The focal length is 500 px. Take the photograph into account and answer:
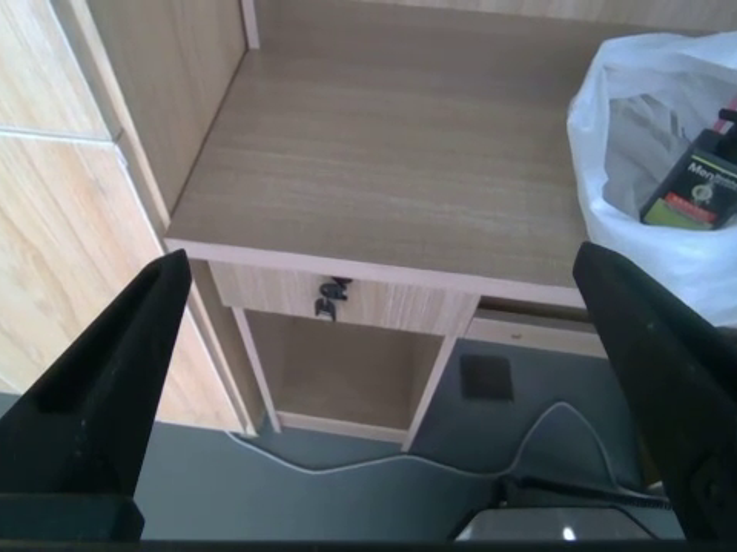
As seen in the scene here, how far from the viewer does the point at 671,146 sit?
58.2 centimetres

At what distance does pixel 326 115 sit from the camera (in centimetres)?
59.6

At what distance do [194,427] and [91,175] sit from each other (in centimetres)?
81.3

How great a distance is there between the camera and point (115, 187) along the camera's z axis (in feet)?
1.42

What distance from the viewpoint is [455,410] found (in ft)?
3.74

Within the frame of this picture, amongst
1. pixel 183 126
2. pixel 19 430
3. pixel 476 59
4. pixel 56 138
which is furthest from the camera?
pixel 476 59

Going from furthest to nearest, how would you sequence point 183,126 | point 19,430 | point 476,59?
point 476,59 → point 183,126 → point 19,430

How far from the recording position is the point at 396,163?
0.56 m

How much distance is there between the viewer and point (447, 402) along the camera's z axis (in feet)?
3.77

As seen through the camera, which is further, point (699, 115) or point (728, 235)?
point (699, 115)

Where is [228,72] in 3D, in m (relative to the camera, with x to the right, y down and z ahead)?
(-0.171, -0.247, 0.606)

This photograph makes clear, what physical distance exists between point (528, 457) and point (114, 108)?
1027 millimetres

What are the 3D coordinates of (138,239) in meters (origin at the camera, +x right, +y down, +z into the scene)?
(-0.231, -0.036, 0.494)

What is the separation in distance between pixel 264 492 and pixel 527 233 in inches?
31.60

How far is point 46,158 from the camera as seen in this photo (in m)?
0.41

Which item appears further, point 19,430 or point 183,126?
point 183,126

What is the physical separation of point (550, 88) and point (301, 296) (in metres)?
0.41

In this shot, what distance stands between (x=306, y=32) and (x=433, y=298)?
1.377 feet

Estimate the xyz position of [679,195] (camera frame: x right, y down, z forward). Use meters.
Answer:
(0.286, -0.074, 0.487)

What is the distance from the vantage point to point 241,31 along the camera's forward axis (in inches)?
25.08

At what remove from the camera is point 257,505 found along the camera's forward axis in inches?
39.81

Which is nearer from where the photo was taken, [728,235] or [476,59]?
[728,235]

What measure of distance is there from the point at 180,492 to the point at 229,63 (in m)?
0.85
